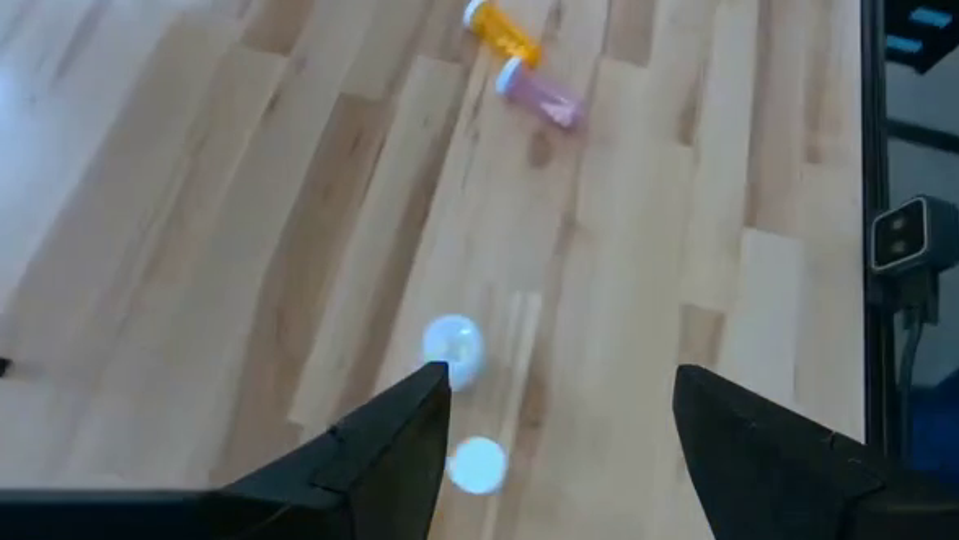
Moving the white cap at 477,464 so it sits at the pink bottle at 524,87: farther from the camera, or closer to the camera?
farther
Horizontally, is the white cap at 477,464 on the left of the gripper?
Yes
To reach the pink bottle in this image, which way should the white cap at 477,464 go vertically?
up
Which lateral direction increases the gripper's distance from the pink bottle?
right
